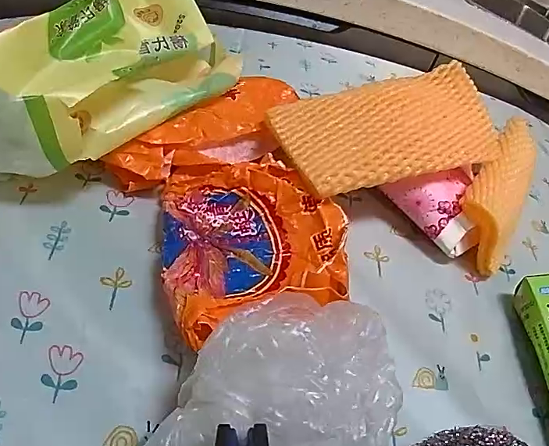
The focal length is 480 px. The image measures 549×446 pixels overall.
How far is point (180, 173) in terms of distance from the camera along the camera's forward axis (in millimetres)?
254

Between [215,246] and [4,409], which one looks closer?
[4,409]

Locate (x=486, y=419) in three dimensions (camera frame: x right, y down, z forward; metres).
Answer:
(0.104, 0.089, 0.201)

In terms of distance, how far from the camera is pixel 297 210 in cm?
23.5

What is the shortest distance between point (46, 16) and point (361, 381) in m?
0.229

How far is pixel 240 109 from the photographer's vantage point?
273mm

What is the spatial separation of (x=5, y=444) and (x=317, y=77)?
1.152 ft

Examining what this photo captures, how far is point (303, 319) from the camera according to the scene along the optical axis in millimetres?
148

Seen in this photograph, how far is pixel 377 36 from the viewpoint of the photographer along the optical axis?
1.510ft

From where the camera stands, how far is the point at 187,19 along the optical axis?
26.4 centimetres

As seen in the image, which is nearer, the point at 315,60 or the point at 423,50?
the point at 315,60

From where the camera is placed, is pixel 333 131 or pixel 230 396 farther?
pixel 333 131

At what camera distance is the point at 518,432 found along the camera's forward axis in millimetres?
199

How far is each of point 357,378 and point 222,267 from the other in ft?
0.295

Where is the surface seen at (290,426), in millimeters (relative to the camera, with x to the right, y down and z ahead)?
(5, 58, 129)

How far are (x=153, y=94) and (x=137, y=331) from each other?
0.123m

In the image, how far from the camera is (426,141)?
250 millimetres

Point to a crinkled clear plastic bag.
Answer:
(295, 388)
